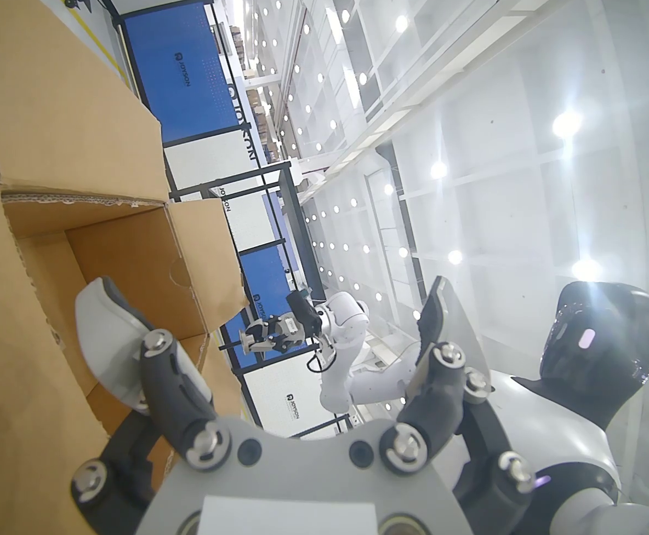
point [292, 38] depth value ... 6.16 m
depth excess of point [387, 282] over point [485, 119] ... 2.97 m
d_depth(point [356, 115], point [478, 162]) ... 1.54 m
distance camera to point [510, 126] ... 4.06 m
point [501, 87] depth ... 3.95 m
